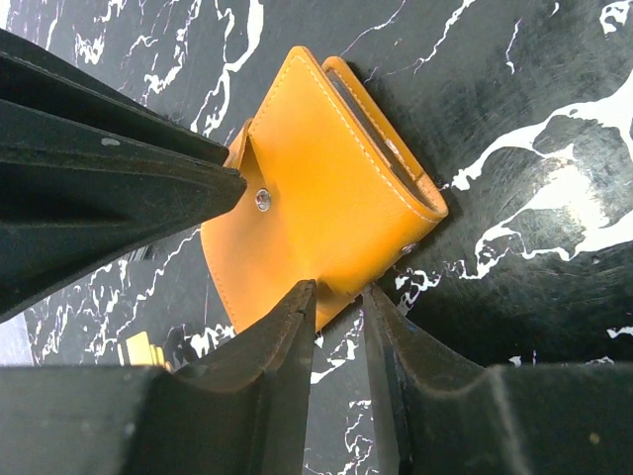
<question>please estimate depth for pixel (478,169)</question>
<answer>approximately 12.1 centimeters</answer>
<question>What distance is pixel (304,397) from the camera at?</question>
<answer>approximately 11.7 centimeters</answer>
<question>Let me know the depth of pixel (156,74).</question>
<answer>approximately 26.6 centimeters</answer>
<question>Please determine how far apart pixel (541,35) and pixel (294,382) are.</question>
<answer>approximately 10.6 centimeters</answer>
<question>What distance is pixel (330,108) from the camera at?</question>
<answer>approximately 13.5 centimeters</answer>
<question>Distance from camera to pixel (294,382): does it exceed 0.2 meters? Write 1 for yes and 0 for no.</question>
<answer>0</answer>
